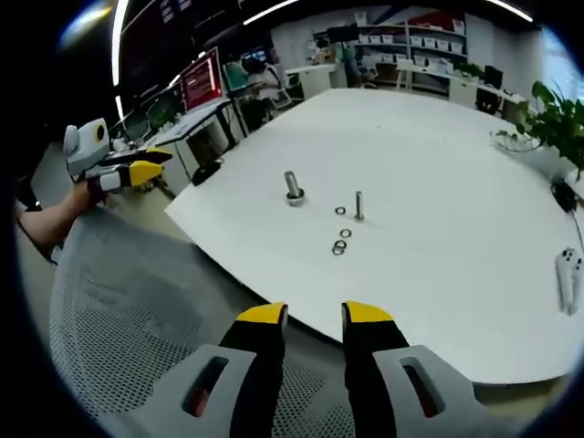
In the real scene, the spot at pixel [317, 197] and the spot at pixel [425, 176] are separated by 9.5 inches, point to point.
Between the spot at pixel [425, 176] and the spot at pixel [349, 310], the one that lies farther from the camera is the spot at pixel [425, 176].
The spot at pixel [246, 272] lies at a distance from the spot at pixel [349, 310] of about 9.5 inches.
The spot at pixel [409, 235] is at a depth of 10.8 inches.
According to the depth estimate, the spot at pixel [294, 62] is 163.2 inches from the camera.
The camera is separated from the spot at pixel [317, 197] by 14.9 inches.
